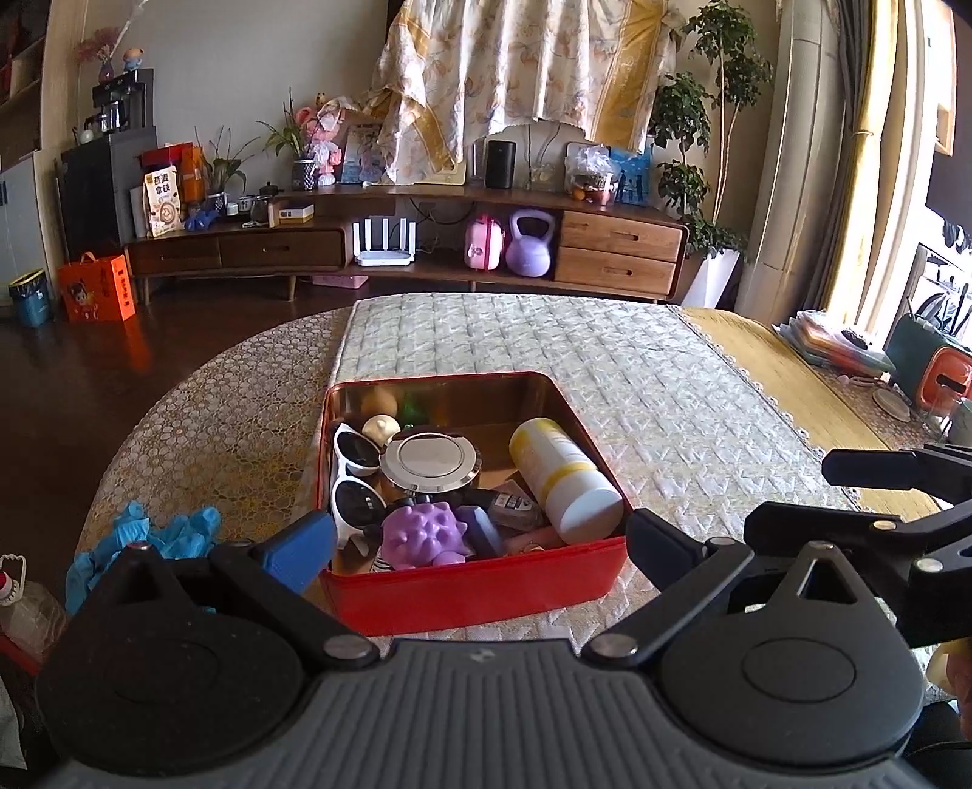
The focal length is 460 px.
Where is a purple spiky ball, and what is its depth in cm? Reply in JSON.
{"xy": [424, 535], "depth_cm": 24.4}
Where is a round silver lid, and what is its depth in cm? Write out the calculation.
Position in the image: (428, 459)
Edge pixels: (380, 459), (479, 467)
Apparent size = √((479 − 380)² + (467 − 459)²) = 99 px
Real size ≈ 7.1 cm
Distance from the camera = focal length × real size / apparent size = 460 × 7.1 / 99 = 33.0 cm
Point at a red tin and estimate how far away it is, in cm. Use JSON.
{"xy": [474, 582], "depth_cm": 22.2}
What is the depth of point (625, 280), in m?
1.717
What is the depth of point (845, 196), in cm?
120.8
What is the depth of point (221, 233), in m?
1.585
